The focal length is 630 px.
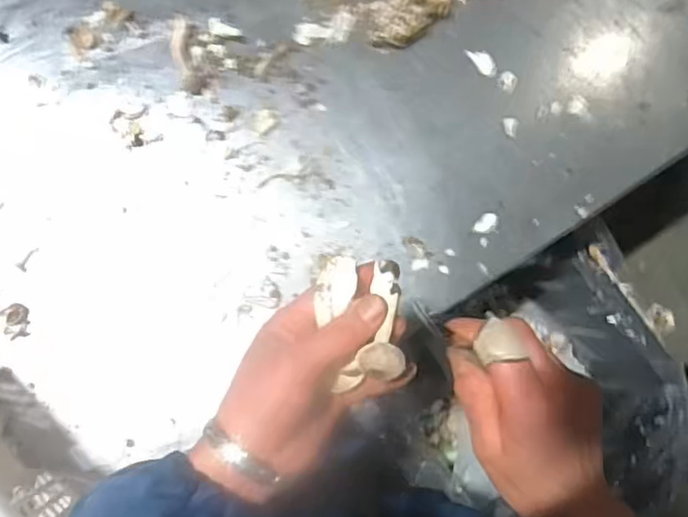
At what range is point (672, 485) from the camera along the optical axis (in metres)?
0.851

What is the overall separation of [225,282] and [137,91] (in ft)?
0.713

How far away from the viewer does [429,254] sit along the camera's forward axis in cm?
64.8

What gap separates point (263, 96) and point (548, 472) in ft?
1.555

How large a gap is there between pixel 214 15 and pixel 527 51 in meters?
0.341

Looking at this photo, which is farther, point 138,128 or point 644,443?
point 644,443

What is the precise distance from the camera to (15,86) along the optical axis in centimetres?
64.1

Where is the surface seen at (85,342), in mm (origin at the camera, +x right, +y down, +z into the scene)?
(-255, 83, 615)

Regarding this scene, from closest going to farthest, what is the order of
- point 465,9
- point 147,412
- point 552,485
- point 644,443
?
point 552,485 → point 147,412 → point 465,9 → point 644,443

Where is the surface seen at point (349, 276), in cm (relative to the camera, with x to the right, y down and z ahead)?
(0.3, 1.0, 36.2)

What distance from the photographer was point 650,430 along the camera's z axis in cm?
87.3

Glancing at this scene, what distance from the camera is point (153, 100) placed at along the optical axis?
64.7 centimetres

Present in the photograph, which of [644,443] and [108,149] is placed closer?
[108,149]

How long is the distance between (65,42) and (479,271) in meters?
0.491

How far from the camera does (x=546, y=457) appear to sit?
1.111 ft

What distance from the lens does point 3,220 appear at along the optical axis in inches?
24.39

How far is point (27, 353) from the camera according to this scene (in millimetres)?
608

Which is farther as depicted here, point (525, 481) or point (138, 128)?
point (138, 128)

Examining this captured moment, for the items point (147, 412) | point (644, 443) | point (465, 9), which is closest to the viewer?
point (147, 412)

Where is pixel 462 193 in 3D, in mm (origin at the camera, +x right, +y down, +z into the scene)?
(126, -68, 666)

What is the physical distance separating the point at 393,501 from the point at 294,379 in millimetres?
468

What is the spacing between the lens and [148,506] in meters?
0.304

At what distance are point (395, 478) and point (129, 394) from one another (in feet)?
1.259
